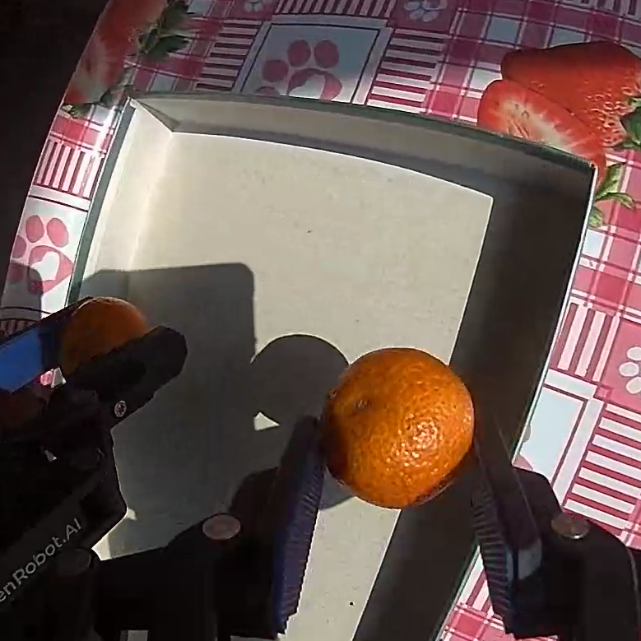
Need depth of the tangerine near <397, 416> from the camera. -> 105 millimetres
Could you tell me the width of the tangerine near <397, 416>? -> 33 millimetres
